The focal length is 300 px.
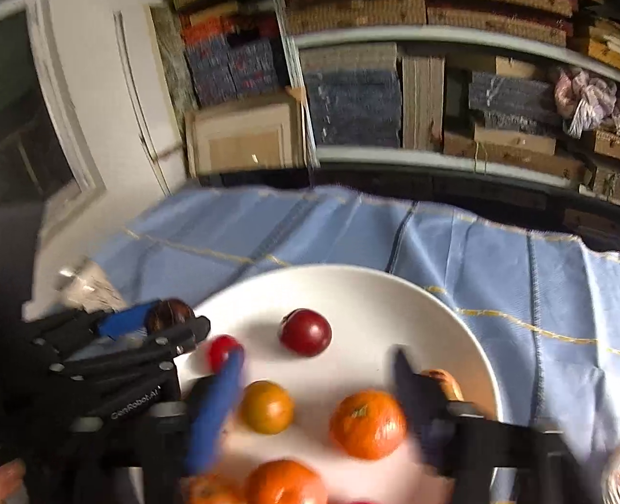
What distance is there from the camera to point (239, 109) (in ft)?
3.991

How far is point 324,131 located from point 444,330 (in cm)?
120.5

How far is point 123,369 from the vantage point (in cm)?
10.5

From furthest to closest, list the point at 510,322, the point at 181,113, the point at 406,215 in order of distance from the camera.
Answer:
1. the point at 181,113
2. the point at 406,215
3. the point at 510,322

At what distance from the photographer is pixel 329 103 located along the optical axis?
114.9cm

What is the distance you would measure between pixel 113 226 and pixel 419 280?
137.0 cm

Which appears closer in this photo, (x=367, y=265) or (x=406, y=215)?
(x=367, y=265)

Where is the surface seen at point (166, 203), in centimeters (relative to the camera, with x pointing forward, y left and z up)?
(54.2, 28.6, 10.1)

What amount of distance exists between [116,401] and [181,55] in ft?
5.615

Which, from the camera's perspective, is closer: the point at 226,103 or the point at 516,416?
the point at 516,416

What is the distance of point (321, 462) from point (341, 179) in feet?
4.086

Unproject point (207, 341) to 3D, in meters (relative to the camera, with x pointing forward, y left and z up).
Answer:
(0.237, 0.089, -0.075)

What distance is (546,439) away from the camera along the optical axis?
0.047 m

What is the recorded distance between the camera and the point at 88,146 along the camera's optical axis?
97.6cm

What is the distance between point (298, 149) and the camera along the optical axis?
47.54 inches

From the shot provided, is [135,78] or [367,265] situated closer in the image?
[367,265]

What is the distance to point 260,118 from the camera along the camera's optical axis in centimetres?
119.0

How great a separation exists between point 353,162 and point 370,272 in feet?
3.601

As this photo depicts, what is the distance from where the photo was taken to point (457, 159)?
1.043 m

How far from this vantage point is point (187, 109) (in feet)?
4.557

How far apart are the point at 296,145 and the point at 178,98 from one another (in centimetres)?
74.8

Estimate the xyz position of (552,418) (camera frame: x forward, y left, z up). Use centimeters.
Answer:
(13.5, -17.7, -11.6)

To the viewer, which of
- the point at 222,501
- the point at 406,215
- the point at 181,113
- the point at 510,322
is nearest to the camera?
the point at 222,501
